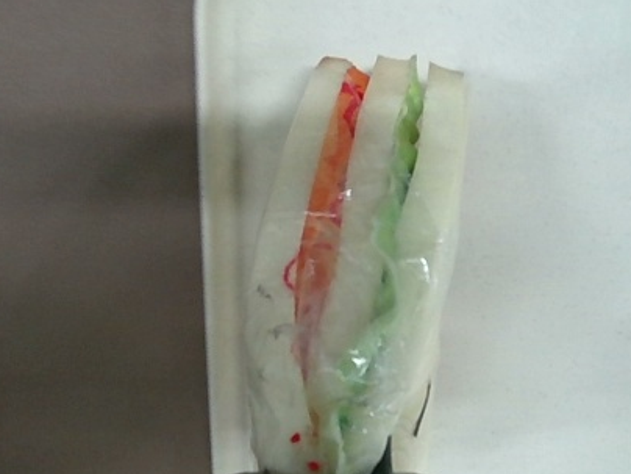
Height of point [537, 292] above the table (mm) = 0
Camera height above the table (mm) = 228
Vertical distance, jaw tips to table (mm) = 85
